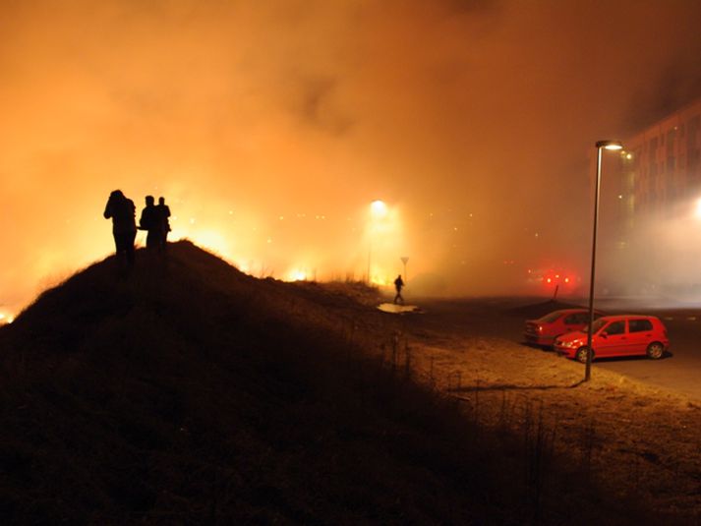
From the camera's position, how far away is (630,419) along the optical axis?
36.1 ft

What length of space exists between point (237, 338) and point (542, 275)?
51.3 metres

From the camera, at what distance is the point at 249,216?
52.5m

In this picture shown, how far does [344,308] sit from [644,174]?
59.5 m

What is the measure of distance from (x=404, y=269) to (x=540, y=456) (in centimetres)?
5135

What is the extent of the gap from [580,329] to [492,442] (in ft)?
40.7

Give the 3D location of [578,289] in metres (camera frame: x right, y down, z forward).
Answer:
(19.91, 2.32, 52.38)

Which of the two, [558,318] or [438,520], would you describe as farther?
[558,318]

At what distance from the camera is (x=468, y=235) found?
69.5m

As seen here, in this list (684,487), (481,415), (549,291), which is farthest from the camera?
(549,291)

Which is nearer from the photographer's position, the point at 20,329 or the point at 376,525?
the point at 376,525

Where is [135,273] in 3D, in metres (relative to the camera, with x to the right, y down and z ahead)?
(-3.92, 0.20, 10.92)

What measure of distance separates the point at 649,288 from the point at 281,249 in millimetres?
31680

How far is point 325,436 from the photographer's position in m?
6.04

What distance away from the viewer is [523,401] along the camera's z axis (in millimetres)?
12000

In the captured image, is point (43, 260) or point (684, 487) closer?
point (684, 487)

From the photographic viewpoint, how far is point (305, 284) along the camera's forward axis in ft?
97.9

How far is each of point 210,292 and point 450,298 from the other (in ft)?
103

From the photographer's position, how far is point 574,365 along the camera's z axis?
16359 millimetres

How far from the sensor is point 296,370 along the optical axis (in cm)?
802

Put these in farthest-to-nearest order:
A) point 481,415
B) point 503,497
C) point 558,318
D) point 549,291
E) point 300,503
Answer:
point 549,291, point 558,318, point 481,415, point 503,497, point 300,503

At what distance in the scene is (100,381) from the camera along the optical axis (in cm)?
604

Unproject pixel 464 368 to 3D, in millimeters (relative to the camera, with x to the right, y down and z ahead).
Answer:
(2867, 2645, 15086)
